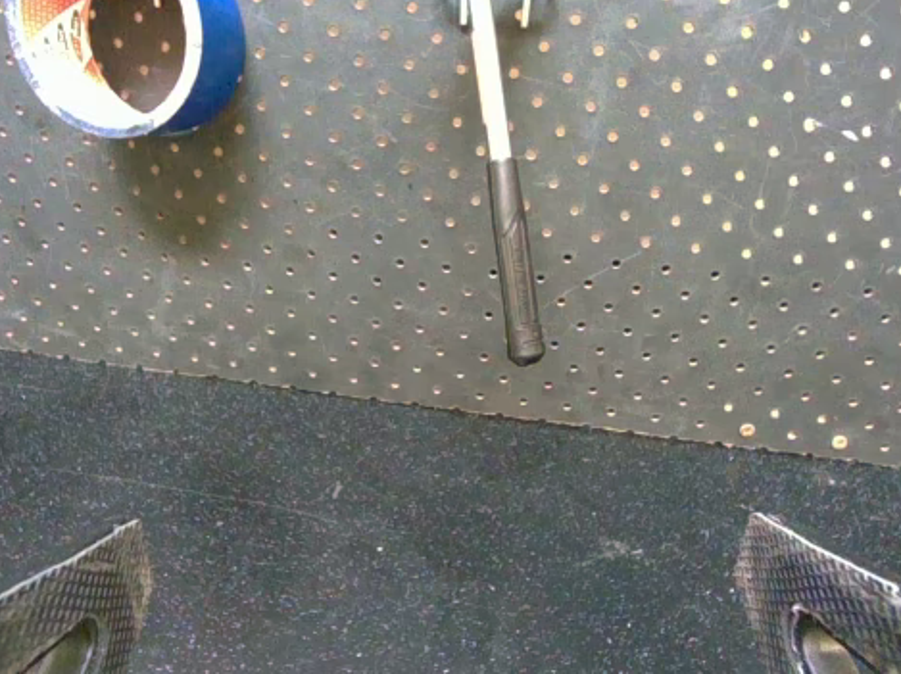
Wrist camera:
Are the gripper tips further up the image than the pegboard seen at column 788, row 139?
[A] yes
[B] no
[B] no
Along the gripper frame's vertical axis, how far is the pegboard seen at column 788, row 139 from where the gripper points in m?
up 0.015 m
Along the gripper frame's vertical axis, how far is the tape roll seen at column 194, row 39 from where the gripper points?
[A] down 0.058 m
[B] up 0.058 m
[B] up 0.058 m
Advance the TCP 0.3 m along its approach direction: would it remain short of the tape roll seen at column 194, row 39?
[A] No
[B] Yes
[A] No
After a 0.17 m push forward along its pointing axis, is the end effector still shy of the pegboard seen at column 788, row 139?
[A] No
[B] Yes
[B] Yes
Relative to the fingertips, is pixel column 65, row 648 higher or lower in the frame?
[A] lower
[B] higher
[A] lower
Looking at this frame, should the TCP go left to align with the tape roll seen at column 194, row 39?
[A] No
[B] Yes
[B] Yes
